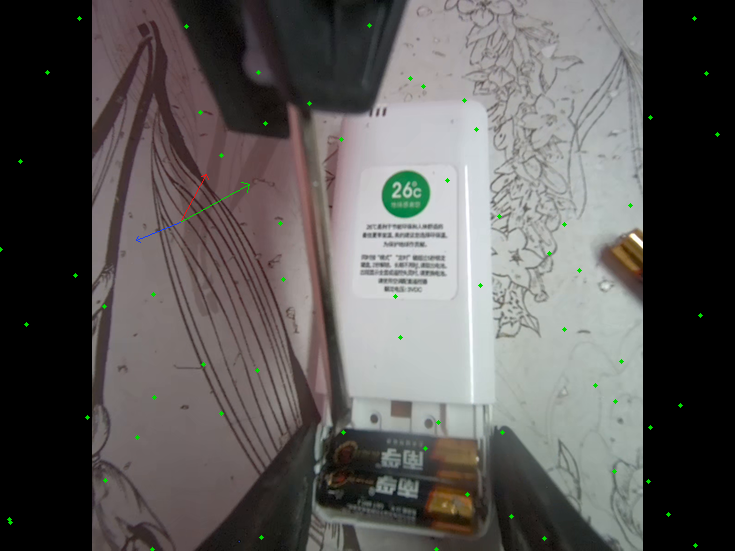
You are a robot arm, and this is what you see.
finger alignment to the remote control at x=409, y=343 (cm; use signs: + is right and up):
[+0.3, +2.9]
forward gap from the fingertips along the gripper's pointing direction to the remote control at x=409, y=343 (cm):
1.0
